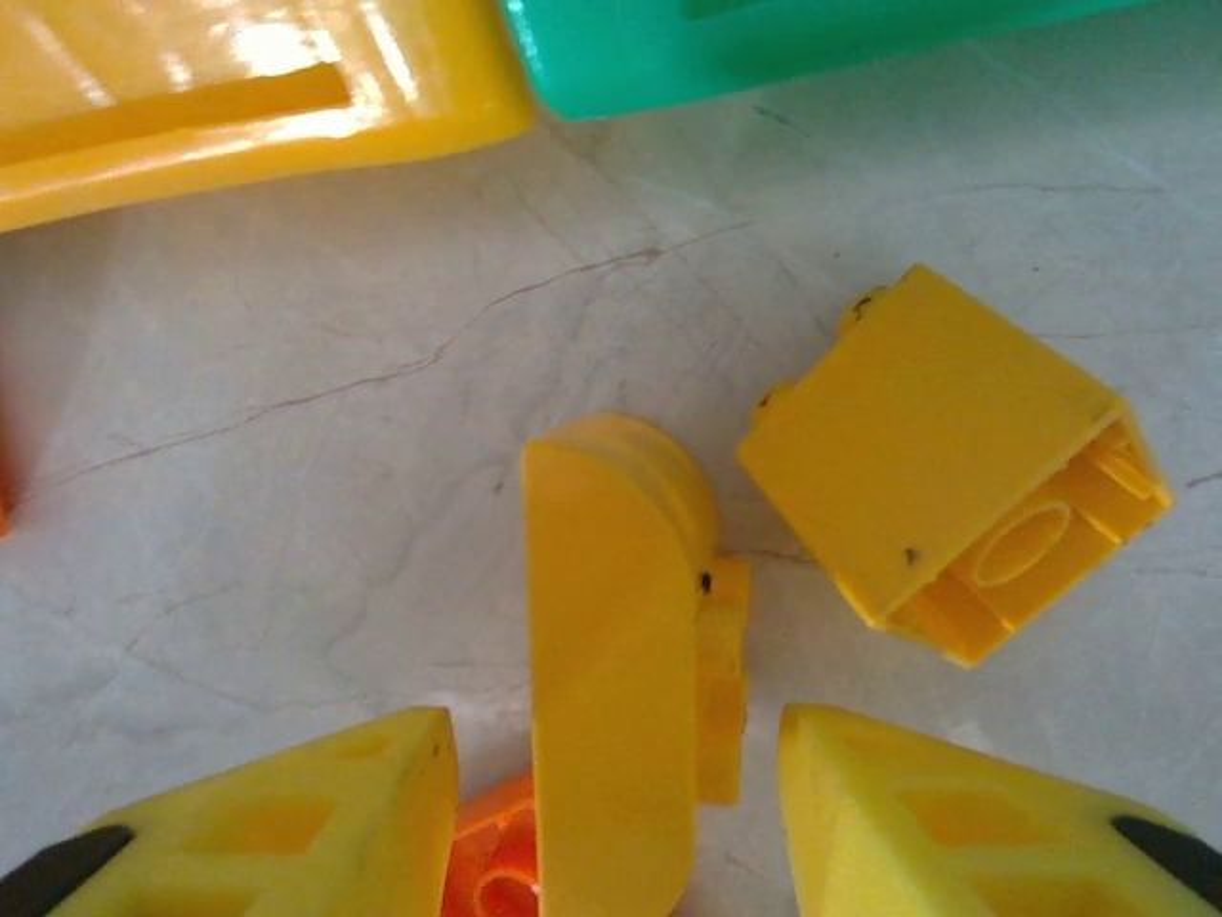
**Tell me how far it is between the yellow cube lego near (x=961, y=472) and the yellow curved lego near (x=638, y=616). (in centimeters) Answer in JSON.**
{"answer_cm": 3.6}

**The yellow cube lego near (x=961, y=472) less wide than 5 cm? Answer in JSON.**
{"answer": true}

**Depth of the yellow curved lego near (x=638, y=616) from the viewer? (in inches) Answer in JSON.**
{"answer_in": 3.2}

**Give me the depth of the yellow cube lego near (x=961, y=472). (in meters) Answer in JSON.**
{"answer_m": 0.074}

